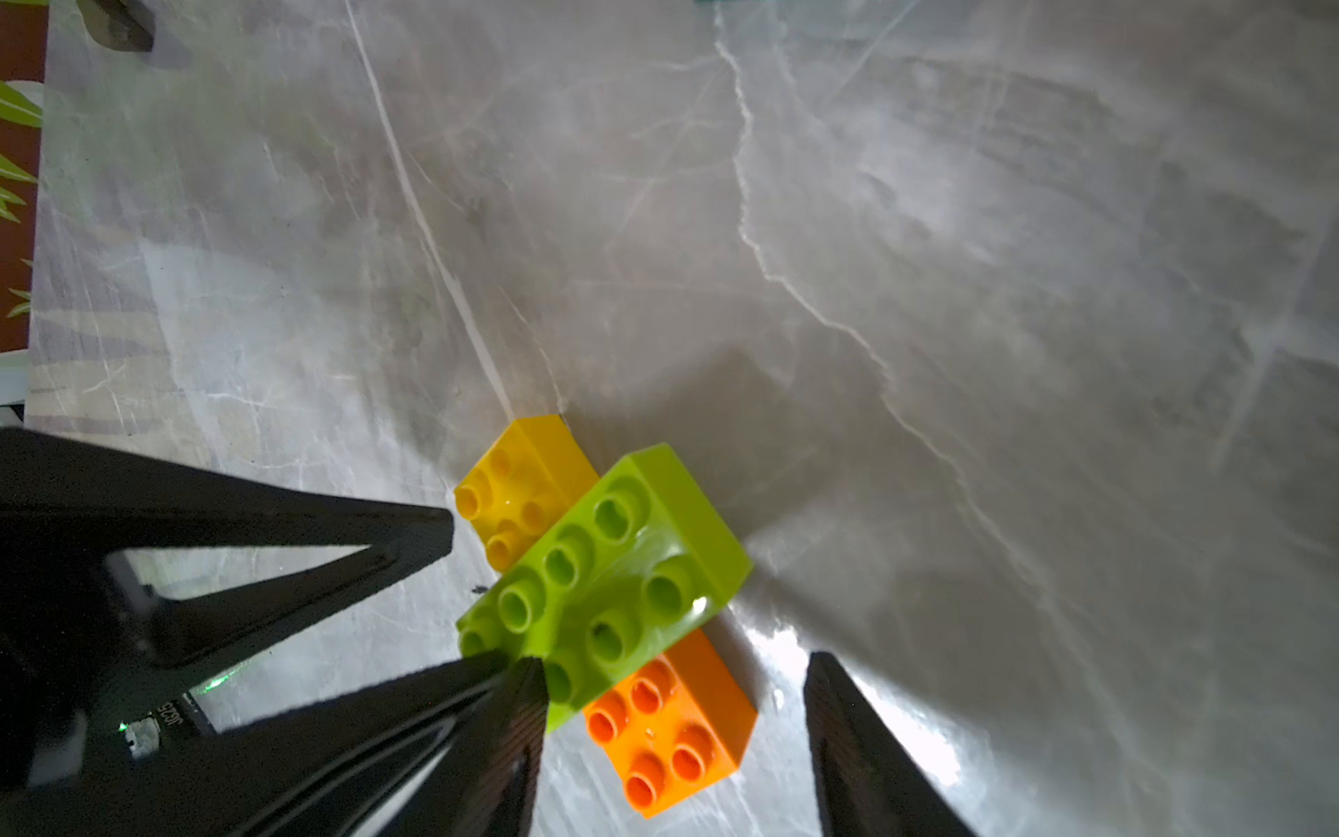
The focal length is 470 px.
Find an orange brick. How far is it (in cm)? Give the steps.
Location: (671, 722)
Edges: (615, 768), (737, 685)
Apparent size = sqrt((737 - 615)**2 + (768 - 685)**2) = 148 px
True size ~ 3.6 cm
Distance = focal length * true size / apparent size = 470 * 3.6 / 148 = 11.4 cm
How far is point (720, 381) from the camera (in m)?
0.122
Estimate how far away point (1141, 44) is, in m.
0.085
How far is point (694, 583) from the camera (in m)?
0.086
